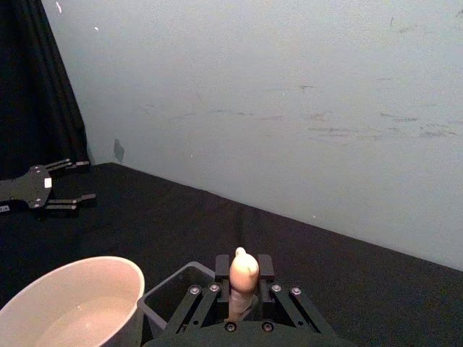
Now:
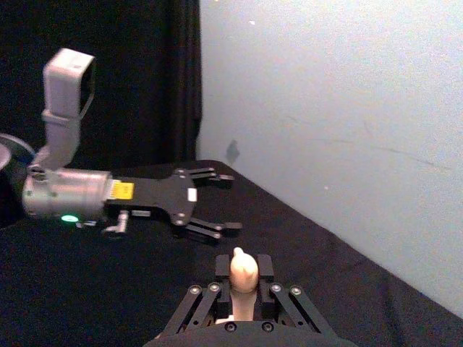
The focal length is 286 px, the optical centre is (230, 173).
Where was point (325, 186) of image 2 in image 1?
[190, 154]
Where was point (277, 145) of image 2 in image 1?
[148, 132]
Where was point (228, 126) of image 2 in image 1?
[107, 127]
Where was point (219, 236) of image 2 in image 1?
[76, 207]
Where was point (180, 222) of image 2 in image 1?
[37, 205]
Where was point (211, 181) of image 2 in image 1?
[69, 170]
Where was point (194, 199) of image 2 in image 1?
[50, 185]
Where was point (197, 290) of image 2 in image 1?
on the gripper
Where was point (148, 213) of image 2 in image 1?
[7, 207]
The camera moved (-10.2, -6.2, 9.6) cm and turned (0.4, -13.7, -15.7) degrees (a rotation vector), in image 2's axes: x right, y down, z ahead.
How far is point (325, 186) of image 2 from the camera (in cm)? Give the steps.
In image 1: (190, 154)
Lens distortion: small
Corrected for the turn = (190, 154) rotated by (-0.4, 13.7, 15.7) degrees = (264, 155)
Disparity in x = 264 - 325 = -61 px
Pixels from centre = 264 - 230 = 34 px
Depth = (focal length * move right - pixels from centre * move ahead) / disparity = (286 * (-10.2) - 34 * 9.6) / (-61) = (-2917.2 - 326.4) / (-61) = -3243.6 / (-61) = 53.2 cm
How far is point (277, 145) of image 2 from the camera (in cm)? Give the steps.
In image 1: (148, 132)
Lens distortion: small
Corrected for the turn = (148, 132) rotated by (-0.4, 13.7, 15.7) degrees = (231, 125)
Disparity in x = 231 - 277 = -46 px
Pixels from centre = 231 - 230 = 1 px
Depth = (focal length * move right - pixels from centre * move ahead) / disparity = (286 * (-10.2) - 1 * 9.6) / (-46) = (-2917.2 - 9.6) / (-46) = -2926.8 / (-46) = 63.6 cm
